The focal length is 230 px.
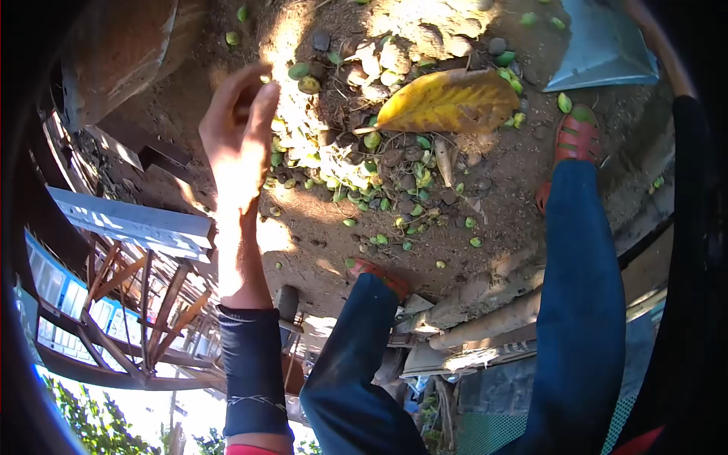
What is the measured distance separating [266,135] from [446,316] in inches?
32.71

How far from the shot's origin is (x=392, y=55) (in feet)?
0.628

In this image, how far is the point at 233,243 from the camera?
0.692 ft

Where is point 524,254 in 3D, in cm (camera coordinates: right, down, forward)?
(38.8, 6.2, 47.6)

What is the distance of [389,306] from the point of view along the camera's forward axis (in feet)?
2.244

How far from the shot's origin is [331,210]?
1.979 ft

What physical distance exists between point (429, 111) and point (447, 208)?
256 mm

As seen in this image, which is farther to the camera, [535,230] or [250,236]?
[535,230]

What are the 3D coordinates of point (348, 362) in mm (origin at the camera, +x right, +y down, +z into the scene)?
(-40, 288, 444)

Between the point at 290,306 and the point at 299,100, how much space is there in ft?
3.067

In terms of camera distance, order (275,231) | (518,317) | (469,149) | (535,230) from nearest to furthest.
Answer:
(469,149), (535,230), (518,317), (275,231)

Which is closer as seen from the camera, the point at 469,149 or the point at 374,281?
the point at 469,149

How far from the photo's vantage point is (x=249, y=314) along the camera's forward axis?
0.752ft

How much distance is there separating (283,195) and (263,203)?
0.093 meters

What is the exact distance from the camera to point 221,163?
0.170m

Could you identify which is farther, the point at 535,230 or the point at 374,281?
the point at 374,281

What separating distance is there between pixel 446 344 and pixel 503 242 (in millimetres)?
588

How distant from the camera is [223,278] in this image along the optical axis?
225 millimetres

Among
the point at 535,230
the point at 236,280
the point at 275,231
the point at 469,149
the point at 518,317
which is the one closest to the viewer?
the point at 236,280

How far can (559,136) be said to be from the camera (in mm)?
268

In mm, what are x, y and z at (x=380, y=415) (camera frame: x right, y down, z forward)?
(29, 390, 370)

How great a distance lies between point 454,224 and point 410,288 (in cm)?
39.4

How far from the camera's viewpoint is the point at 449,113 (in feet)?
0.844
